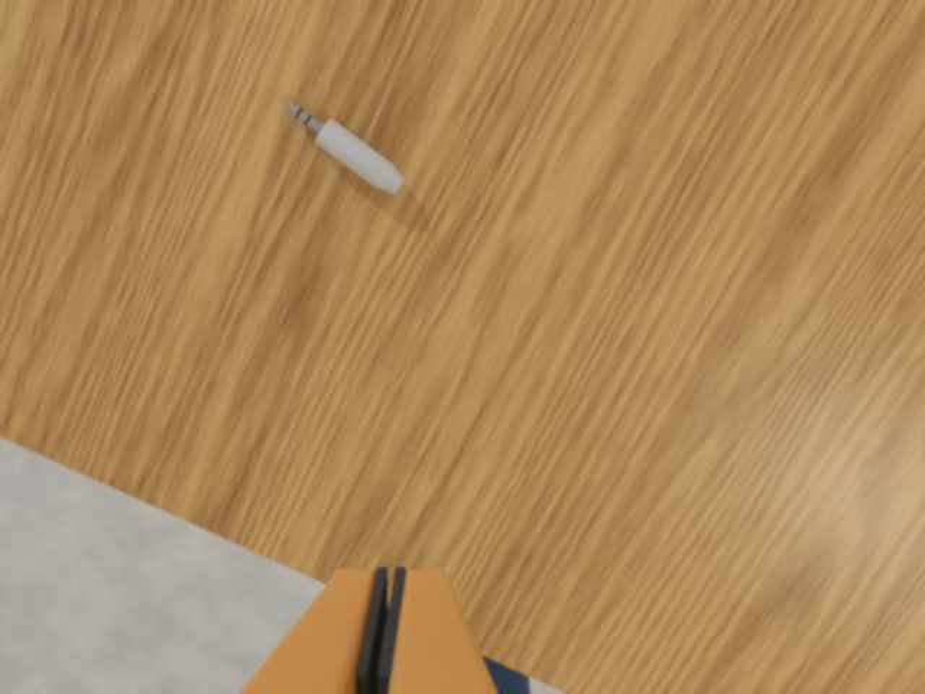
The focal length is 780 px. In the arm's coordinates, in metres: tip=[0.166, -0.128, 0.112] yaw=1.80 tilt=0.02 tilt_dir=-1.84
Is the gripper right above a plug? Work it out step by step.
Plug: at (351, 151)
Where the gripper would land: (448, 323)
Gap right in the picture ≈ -0.030 m
Gap up in the picture ≈ 0.059 m
Picture right, in the arm's axes = (cos(yaw), sin(yaw)) = (cos(1.80), sin(1.80)) = (-0.227, 0.974)
Picture up, in the arm's axes = (-sin(yaw), cos(yaw)) = (-0.974, -0.227)
Move = gap right × picture right + gap up × picture up = -0.030 × (-0.227, 0.974) + 0.059 × (-0.974, -0.227) = (-0.051, -0.043) m
Goal = tip + move = (0.166, -0.128) + (-0.051, -0.043) = (0.115, -0.171) m
Distance to move = √((-0.051)² + (-0.043)²) = 0.067 m
Lined up (within 0.02 m)? 0.067 ≥ 0.02, so no
